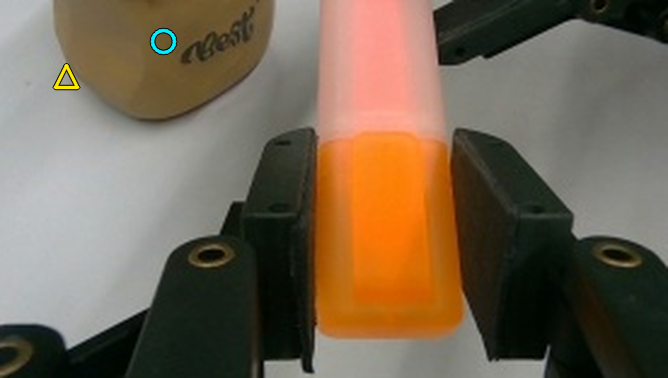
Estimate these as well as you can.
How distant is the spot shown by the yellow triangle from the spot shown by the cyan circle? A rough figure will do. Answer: 7 centimetres.
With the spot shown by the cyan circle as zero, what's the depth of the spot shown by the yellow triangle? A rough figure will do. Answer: 4 centimetres.
